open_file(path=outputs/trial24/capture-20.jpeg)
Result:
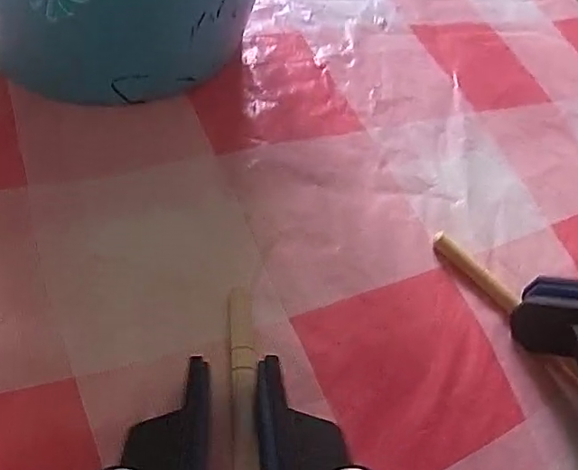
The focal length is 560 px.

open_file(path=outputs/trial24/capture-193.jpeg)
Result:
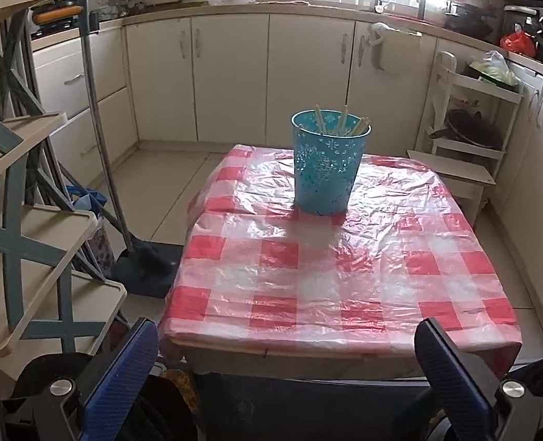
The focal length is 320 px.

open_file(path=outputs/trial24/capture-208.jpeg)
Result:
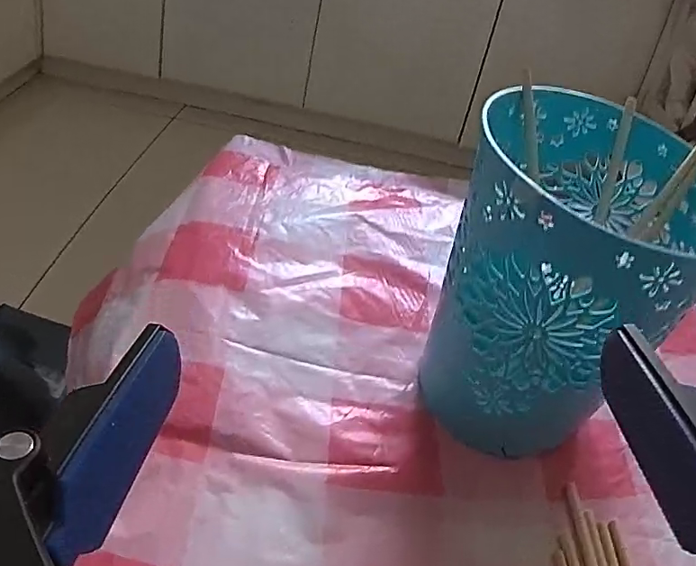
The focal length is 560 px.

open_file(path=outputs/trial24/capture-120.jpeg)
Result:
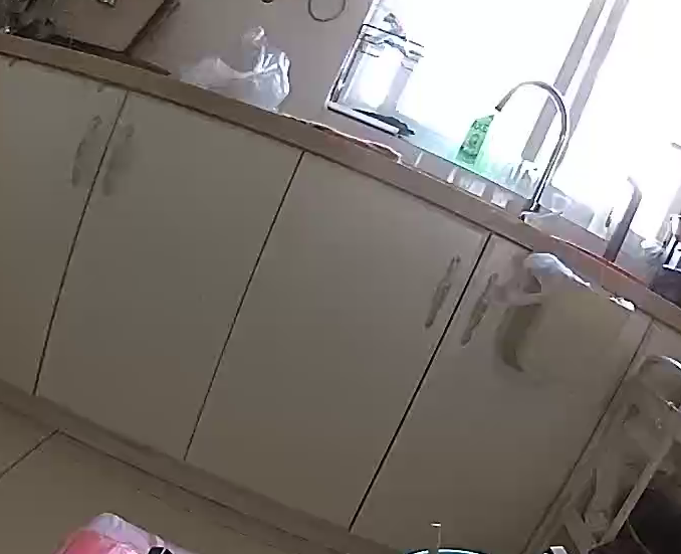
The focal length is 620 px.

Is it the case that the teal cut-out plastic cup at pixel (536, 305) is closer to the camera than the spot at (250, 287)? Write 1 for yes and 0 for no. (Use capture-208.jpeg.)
1

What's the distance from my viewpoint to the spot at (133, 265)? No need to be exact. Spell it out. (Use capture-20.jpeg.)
one hundred forty-one millimetres

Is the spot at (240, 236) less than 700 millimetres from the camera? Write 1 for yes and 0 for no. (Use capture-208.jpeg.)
1

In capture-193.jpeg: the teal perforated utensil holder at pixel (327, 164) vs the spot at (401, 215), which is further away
the spot at (401, 215)

